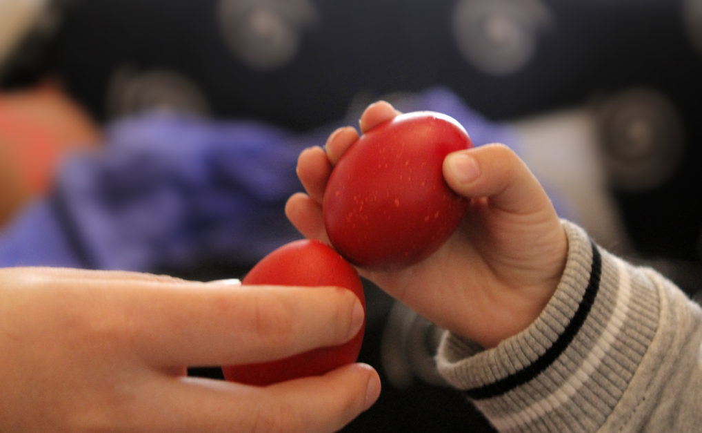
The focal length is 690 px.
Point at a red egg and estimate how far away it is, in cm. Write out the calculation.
Pixel: (394, 192)
Opposite edges: (354, 264), (440, 114)
Span in the image = √((440 − 354)² + (264 − 114)²) = 173 px
Physical span ≈ 5.5 cm
Distance from the camera = focal length × physical span / span in the image = 690 × 5.5 / 173 = 21.9 cm
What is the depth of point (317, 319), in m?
0.180
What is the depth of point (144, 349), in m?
0.168
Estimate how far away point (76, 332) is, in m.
0.168
